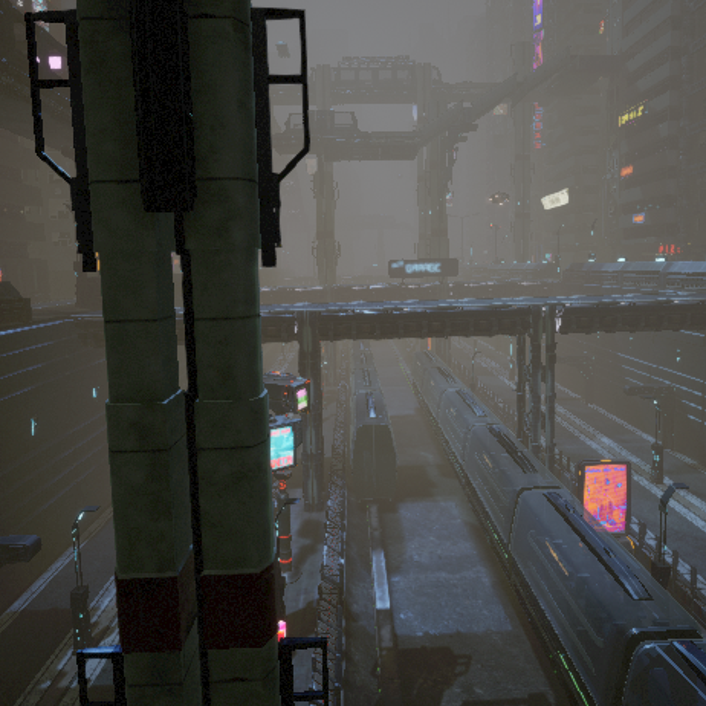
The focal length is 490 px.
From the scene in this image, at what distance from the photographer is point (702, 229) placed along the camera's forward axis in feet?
160

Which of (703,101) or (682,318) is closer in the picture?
(682,318)

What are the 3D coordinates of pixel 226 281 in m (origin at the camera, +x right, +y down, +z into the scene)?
(-1.68, -0.97, 6.49)

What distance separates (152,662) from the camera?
24.3 feet

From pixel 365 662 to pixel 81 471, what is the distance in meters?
18.4

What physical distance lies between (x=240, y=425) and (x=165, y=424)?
1005mm

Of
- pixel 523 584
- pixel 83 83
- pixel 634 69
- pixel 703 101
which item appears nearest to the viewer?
pixel 83 83

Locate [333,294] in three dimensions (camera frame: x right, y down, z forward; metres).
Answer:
(-2.34, -7.47, 59.91)

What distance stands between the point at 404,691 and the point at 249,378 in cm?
1747

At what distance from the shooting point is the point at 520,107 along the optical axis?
72.3 m

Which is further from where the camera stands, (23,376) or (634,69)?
(634,69)

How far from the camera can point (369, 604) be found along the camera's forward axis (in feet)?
77.2

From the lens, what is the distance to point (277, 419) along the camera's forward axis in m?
17.0

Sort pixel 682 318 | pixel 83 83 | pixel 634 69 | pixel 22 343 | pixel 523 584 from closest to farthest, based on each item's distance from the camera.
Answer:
1. pixel 83 83
2. pixel 523 584
3. pixel 22 343
4. pixel 682 318
5. pixel 634 69

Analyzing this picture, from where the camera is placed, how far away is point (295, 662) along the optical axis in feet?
62.9

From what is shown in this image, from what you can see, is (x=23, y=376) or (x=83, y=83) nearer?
(x=83, y=83)

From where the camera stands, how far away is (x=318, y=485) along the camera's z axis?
29.6m

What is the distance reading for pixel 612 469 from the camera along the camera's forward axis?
1345 inches

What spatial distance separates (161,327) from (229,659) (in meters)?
4.79

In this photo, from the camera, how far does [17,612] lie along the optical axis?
22500mm

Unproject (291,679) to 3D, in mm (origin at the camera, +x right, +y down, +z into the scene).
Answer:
(-915, 4814, 7825)

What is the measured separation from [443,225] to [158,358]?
62.8m

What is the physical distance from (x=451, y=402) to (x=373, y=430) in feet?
27.4
